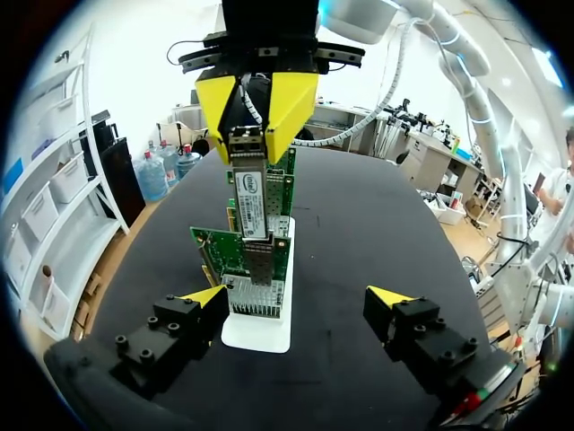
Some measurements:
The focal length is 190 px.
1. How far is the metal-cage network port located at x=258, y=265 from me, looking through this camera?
11.3 cm
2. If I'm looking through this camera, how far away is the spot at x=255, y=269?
11.7 cm
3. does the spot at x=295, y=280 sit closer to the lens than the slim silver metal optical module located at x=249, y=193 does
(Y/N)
N
